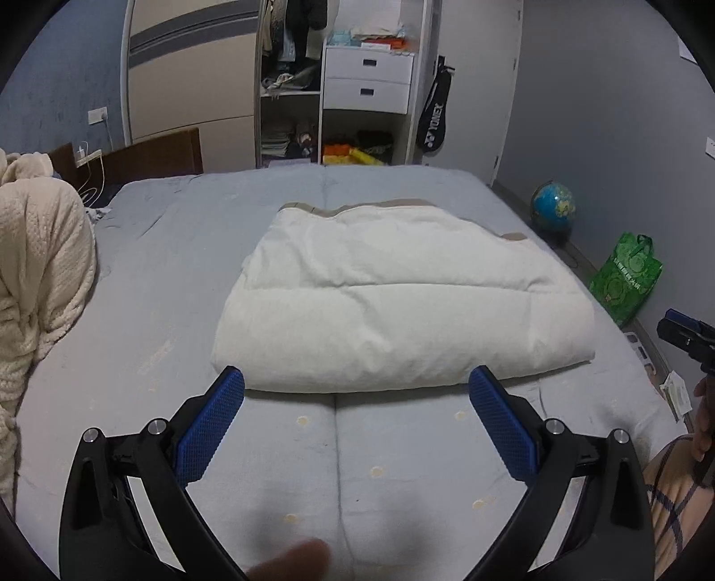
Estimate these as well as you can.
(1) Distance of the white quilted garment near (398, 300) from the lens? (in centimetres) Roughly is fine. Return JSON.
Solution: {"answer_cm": 27}
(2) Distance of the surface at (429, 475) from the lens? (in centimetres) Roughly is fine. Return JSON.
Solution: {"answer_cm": 21}
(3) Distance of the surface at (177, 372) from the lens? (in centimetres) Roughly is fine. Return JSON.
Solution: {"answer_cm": 27}
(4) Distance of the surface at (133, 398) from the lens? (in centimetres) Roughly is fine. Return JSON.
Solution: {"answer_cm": 25}
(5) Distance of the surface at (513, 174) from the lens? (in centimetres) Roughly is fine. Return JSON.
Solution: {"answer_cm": 188}
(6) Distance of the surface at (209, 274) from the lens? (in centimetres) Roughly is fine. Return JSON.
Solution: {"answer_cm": 45}
